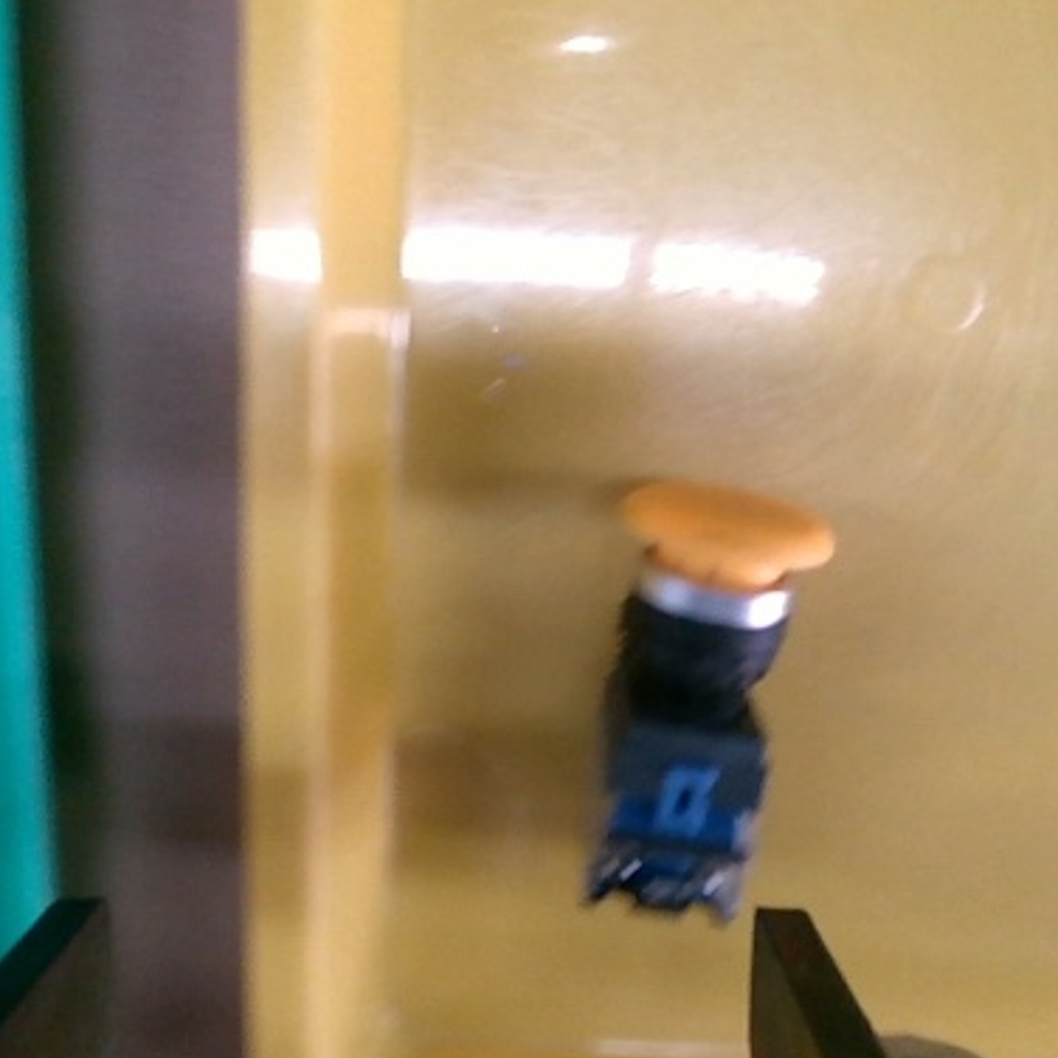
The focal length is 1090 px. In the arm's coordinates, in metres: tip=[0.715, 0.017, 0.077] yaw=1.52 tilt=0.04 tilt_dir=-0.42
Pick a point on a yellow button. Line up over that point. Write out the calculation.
Yellow button: at (702, 699)
Where the gripper would land: (465, 763)
Offset right in the picture ≈ 0.046 m
Offset up in the picture ≈ 0.023 m
Picture right, in the arm's axes = (cos(yaw), sin(yaw)) = (cos(1.52), sin(1.52)) = (0.051, 0.999)
Picture up, in the arm's axes = (-sin(yaw), cos(yaw)) = (-0.999, 0.051)
Move = offset right × picture right + offset up × picture up = 0.046 × (0.051, 0.999) + 0.023 × (-0.999, 0.051) = (-0.021, 0.047) m
Goal = tip + move = (0.715, 0.017) + (-0.021, 0.047) = (0.694, 0.064) m
Length of the move = √((-0.021)² + 0.047²) = 0.051 m
Lined up already (within 0.02 m)? 0.051 ≥ 0.02, so no
